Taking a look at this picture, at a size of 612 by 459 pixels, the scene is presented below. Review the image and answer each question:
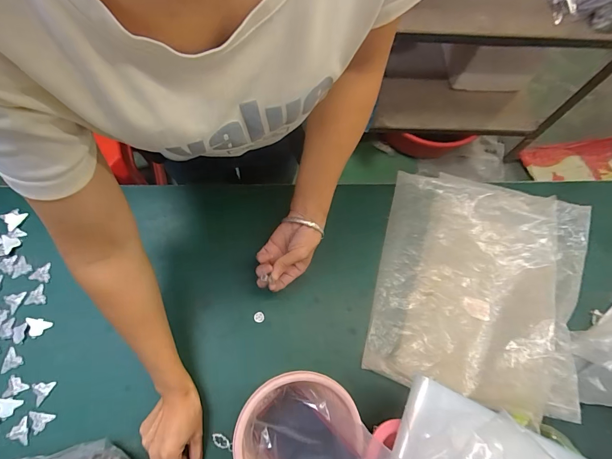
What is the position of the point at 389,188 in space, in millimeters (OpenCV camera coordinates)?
(142, -69, 619)

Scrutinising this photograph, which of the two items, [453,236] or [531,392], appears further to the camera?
[453,236]

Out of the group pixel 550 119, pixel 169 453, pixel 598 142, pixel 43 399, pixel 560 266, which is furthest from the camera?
pixel 598 142

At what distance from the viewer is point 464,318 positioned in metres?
0.549

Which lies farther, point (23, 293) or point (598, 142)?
point (598, 142)

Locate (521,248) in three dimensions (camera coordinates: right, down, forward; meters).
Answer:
(0.339, 0.033, 0.579)

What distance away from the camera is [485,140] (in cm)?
157.4

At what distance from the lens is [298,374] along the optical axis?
391mm

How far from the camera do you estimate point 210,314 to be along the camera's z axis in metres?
0.510

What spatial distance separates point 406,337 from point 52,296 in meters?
0.544

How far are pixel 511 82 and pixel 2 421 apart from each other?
1.801 meters

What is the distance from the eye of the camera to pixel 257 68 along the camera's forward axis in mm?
258

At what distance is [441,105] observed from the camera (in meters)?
1.511

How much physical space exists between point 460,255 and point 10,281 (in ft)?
2.340

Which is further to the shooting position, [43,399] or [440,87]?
[440,87]

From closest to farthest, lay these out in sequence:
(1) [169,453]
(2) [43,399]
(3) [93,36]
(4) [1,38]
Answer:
(4) [1,38], (3) [93,36], (1) [169,453], (2) [43,399]

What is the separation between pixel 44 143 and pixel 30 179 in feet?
0.147

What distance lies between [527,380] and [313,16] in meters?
0.515

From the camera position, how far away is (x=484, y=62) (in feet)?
4.147

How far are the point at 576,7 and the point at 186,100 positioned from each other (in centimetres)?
124.3

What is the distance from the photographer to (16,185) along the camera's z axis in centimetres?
25.5

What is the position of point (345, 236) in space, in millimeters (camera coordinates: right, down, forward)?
(62, 14, 578)

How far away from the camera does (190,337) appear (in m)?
0.486
